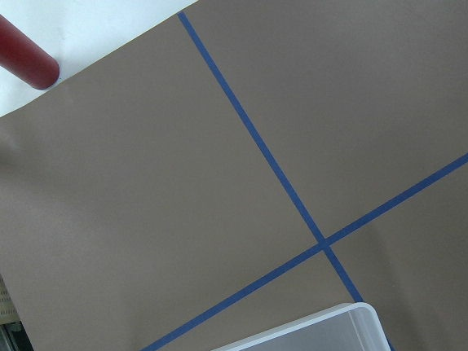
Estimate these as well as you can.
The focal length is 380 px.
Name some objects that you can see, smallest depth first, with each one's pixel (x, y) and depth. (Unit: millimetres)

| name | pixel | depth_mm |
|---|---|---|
| red cylinder | [19, 54] | 592 |
| white paper sheet | [77, 33] | 684 |

